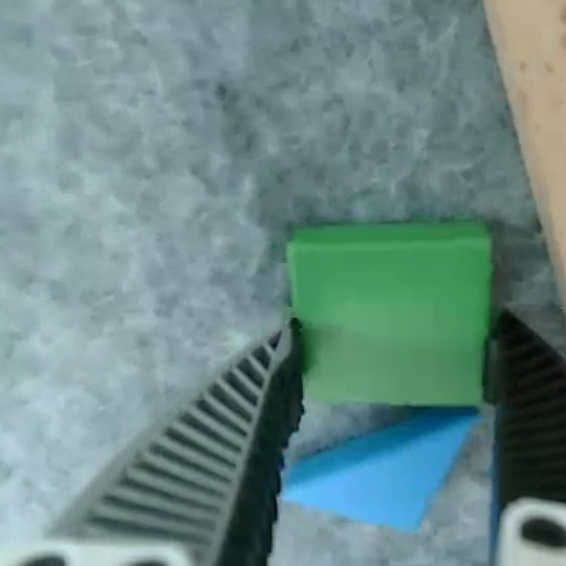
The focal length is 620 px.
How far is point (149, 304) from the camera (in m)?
0.11
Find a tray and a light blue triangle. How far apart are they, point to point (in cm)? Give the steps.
Tray: at (544, 182), depth ≈ 9.8 cm
Light blue triangle: at (381, 472), depth ≈ 12.1 cm
Gap across the image ≈ 5.9 cm
Depth gap = 12.1 − 9.8 = 2.3 cm
Distance = √(gap across the image² + depth gap²) = √(5.9² + 2.3²) = 6.3 cm
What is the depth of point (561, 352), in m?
0.12
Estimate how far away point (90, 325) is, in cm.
11.3
